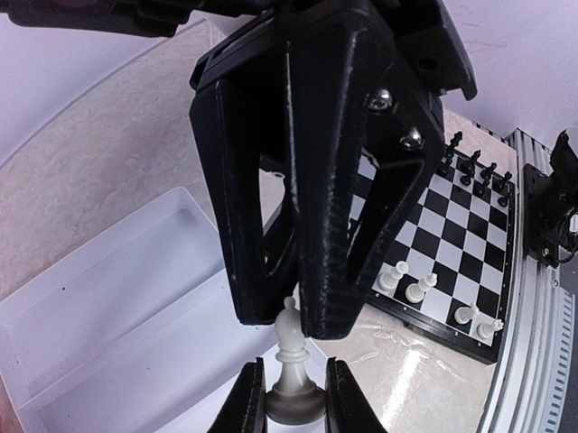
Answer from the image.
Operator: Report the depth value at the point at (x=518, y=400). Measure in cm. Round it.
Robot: Around 25 centimeters.
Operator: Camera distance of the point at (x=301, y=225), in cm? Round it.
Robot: Its depth is about 7 centimeters.
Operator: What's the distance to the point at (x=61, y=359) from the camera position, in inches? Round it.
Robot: Looks like 9 inches.
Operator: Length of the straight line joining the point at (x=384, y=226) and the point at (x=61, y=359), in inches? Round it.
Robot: Roughly 13 inches in a straight line.
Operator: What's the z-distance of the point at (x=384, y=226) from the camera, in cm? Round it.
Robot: I'd say 9 centimeters.
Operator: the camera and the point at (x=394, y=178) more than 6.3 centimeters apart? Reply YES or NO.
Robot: YES
